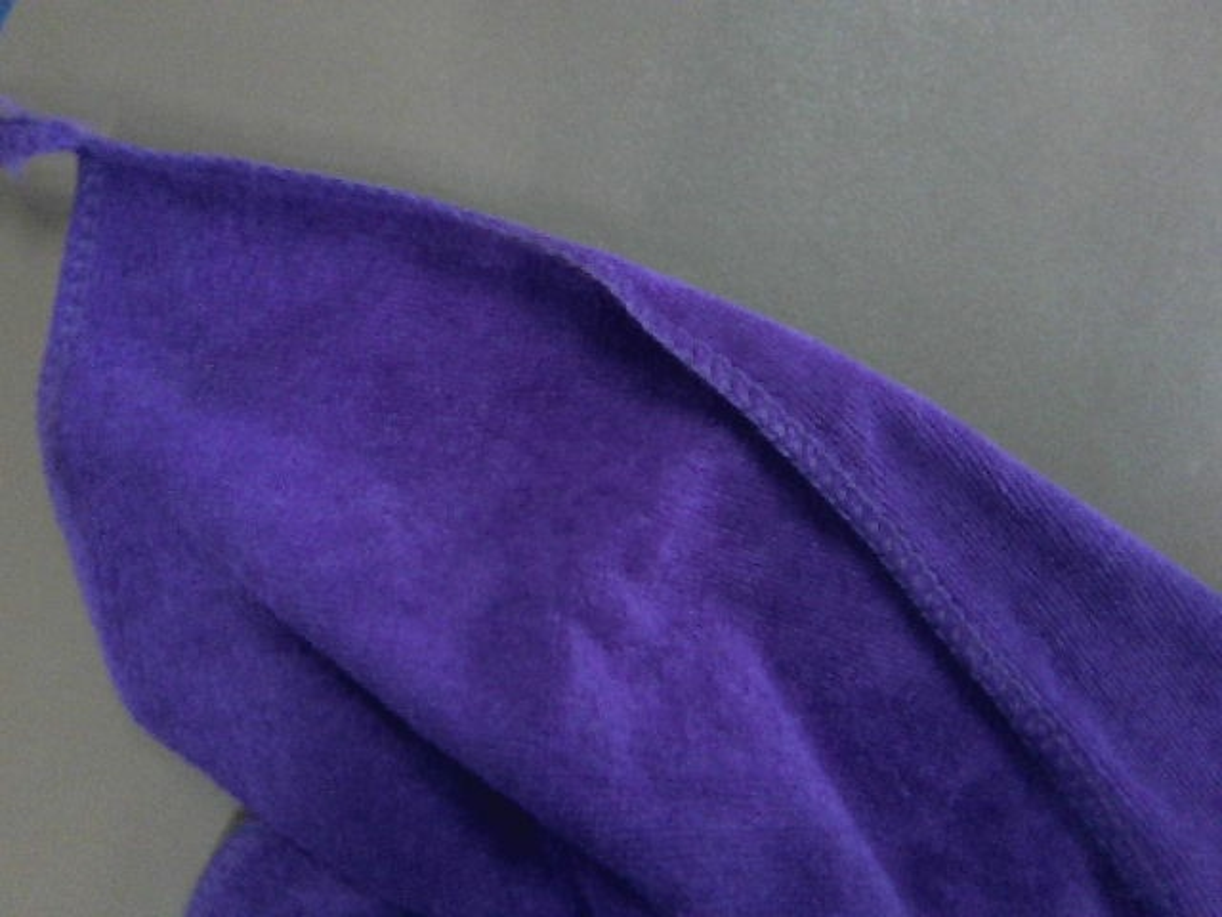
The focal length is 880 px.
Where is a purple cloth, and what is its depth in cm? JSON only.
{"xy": [554, 587], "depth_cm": 14.8}
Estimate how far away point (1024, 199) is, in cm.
16.0
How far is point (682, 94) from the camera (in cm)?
16.0
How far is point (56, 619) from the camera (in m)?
0.162
